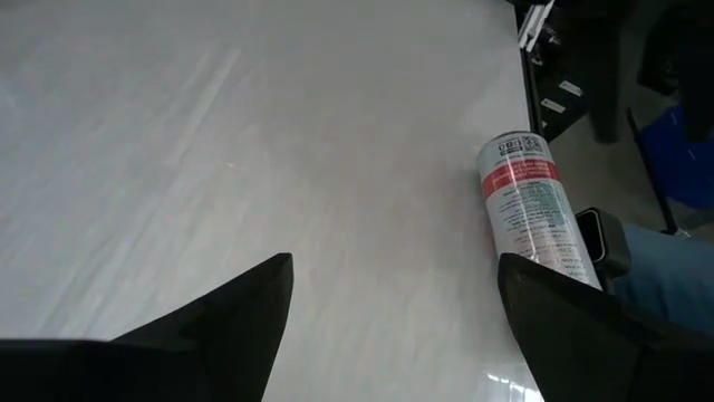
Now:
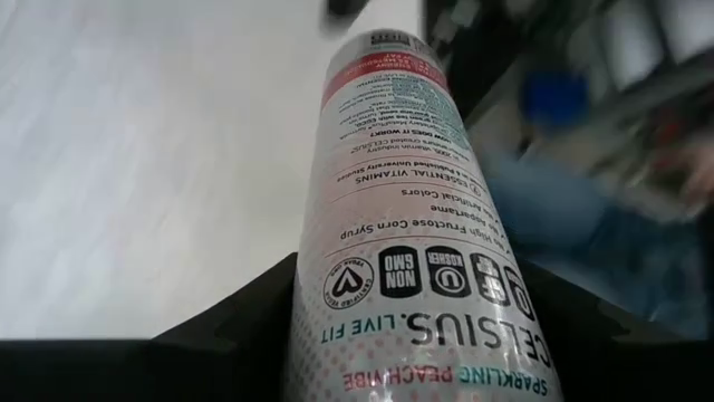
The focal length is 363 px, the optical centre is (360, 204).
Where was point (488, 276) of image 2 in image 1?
moved
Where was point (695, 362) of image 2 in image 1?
on the gripper
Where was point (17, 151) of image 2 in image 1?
[196, 206]
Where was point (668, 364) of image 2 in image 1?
on the gripper
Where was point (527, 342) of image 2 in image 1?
on the gripper
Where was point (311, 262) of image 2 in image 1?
moved
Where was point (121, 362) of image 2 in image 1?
on the gripper
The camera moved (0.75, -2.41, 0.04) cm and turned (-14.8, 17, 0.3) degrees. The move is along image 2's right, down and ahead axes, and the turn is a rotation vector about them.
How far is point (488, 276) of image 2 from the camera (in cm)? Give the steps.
In image 1: it moved, so can't triangulate
Estimated depth ≈ 6.9 cm
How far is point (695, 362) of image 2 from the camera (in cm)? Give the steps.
In image 1: it moves with the camera, so can't triangulate
Estimated depth ≈ 4.6 cm
